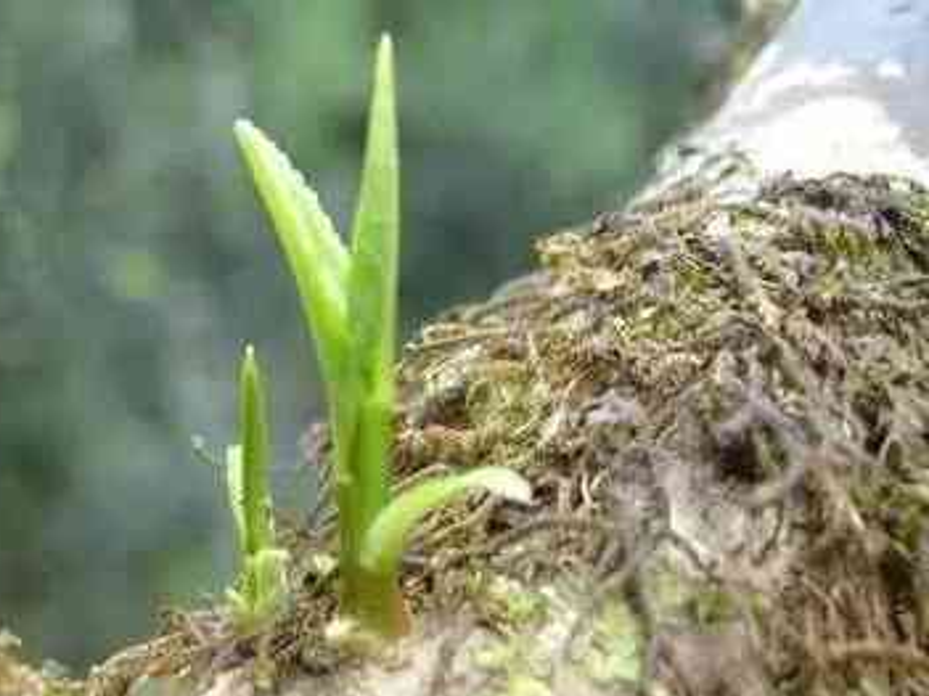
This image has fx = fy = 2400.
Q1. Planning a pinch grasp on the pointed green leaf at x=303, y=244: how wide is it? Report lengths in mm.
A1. 5 millimetres.

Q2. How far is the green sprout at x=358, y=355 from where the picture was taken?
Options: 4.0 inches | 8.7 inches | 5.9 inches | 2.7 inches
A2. 8.7 inches

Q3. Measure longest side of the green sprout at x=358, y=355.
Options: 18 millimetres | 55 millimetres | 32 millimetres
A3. 55 millimetres

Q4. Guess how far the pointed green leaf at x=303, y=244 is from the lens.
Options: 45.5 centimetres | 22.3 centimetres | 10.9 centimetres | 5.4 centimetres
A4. 22.3 centimetres

